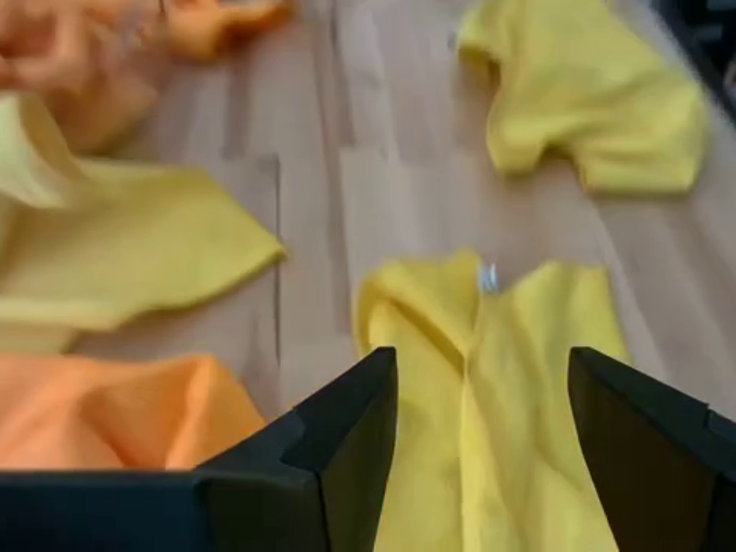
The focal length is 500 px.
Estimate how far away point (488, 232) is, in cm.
33.8
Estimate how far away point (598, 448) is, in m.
0.090
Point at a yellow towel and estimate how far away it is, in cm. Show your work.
Location: (594, 100)
Edge pixels: (496, 96), (701, 96)
Apparent span = 701 - 496 = 205 px
Actual span ≈ 15.9 cm
Depth = focal length × actual span / apparent span = 500 × 15.9 / 205 = 38.8 cm
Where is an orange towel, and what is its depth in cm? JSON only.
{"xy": [140, 420], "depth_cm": 23.3}
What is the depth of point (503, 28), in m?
0.440
